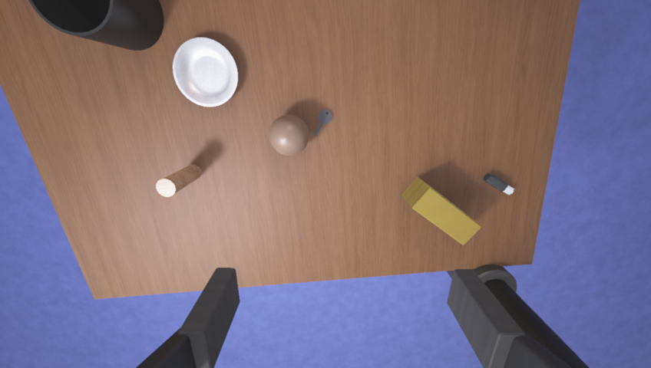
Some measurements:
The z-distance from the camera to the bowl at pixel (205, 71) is 37 cm.
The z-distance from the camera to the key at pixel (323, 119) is 39 cm.
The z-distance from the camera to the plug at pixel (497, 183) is 41 cm.
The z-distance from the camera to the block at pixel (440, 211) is 38 cm.
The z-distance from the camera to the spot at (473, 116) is 40 cm.
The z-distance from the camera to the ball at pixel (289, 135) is 35 cm.
